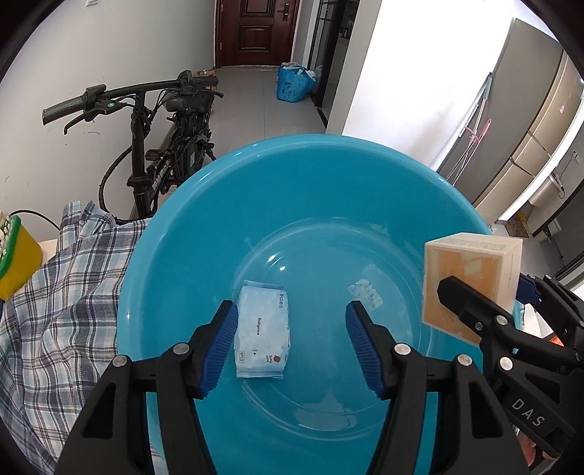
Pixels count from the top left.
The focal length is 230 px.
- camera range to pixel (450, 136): 124.3 centimeters
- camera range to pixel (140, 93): 33.6 centimeters
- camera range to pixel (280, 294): 20.3 centimeters
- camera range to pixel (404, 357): 6.6 centimeters
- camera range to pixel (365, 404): 17.4 centimeters
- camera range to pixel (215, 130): 163.2 centimeters
